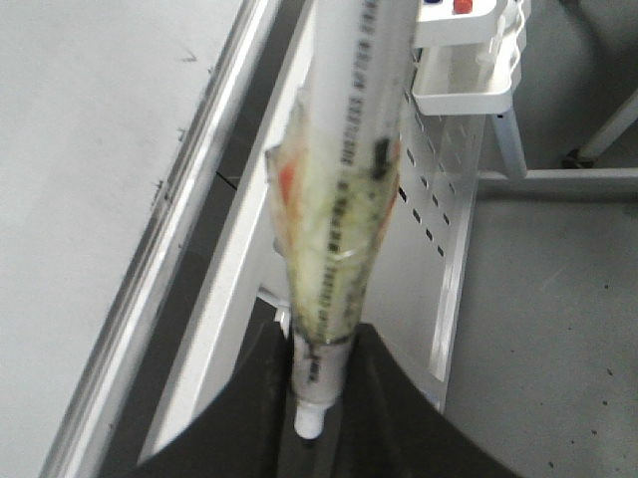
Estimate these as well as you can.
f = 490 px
Operator: Quick one: depth of the surface at (589, 229) in mm? Tell me briefly.
Robot: 891mm or so.
Operator: the depth at the surface at (337, 266) in mm? Tell me briefly.
Robot: Roughly 90mm from the viewpoint.
Operator: Please determine how far apart the surface at (552, 73) and the surface at (630, 446) are. [mm] Tell me briefly.
Robot: roughly 765mm
Operator: How far from the surface at (589, 229) is the surface at (337, 266) in mm? Tell me briefly.
Robot: Around 935mm, point to point.
Operator: Verify: the surface at (159, 430) has smaller depth from the camera than the surface at (293, 31). Yes or no?
Robot: yes
Operator: Camera distance of the surface at (630, 446) in mm? Tell me briefly.
Robot: Around 737mm.
Operator: Give me the range from the camera to the surface at (552, 73). [mm] Tell me briefly.
Robot: Its depth is about 1109mm.
